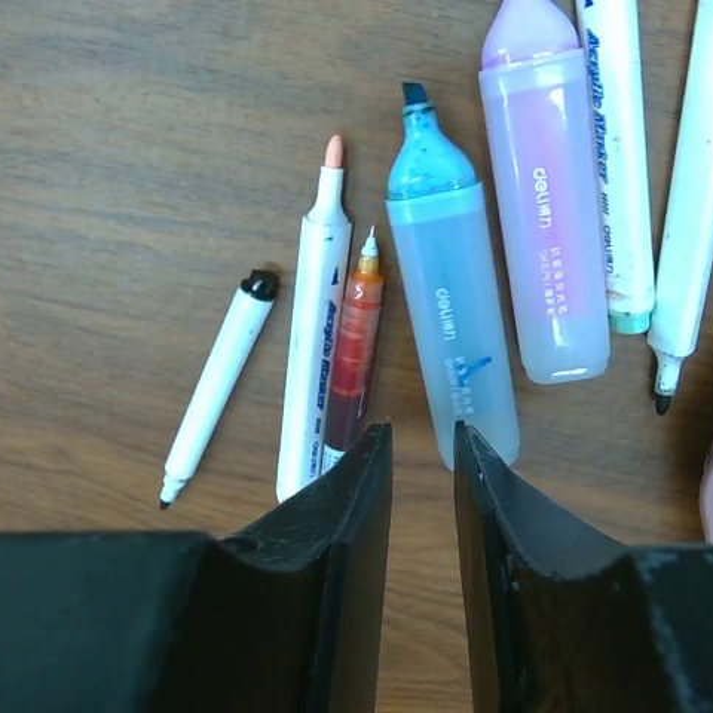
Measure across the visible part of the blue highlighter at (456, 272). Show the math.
True size ≈ 2.3 cm
Endpoints: (403, 281), (494, 267)
Apparent size = √((494 − 403)² + (281 − 267)²) = 92 px
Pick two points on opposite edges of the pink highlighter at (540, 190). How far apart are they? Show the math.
True size ≈ 2.3 cm
Endpoints: (497, 195), (596, 185)
Apparent size = √((596 − 497)² + (195 − 185)²) = 100 px
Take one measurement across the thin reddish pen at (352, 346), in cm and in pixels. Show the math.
True size ≈ 1.1 cm
Endpoints: (337, 344), (375, 350)
Apparent size = √((375 − 337)² + (350 − 344)²) = 38 px
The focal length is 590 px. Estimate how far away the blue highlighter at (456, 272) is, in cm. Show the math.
Distance from the camera = focal length × true size ÷ apparent size = 590 × 2.3 ÷ 92 = 14.8 cm
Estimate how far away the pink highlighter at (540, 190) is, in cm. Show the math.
Distance from the camera = focal length × true size ÷ apparent size = 590 × 2.3 ÷ 100 = 13.6 cm
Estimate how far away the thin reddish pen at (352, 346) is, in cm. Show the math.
Distance from the camera = focal length × true size ÷ apparent size = 590 × 1.1 ÷ 38 = 17.1 cm
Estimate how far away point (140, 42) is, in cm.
14.0
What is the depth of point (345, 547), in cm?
7.3
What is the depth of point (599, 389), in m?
0.171
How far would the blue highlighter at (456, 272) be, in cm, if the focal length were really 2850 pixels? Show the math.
Distance from the camera = focal length × true size ÷ apparent size = 2850 × 2.3 ÷ 92 = 71.2 cm
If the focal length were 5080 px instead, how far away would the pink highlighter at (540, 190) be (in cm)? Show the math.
Distance from the camera = focal length × true size ÷ apparent size = 5080 × 2.3 ÷ 100 = 116.8 cm
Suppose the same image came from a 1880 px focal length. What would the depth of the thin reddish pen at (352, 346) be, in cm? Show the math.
Distance from the camera = focal length × true size ÷ apparent size = 1880 × 1.1 ÷ 38 = 54.4 cm
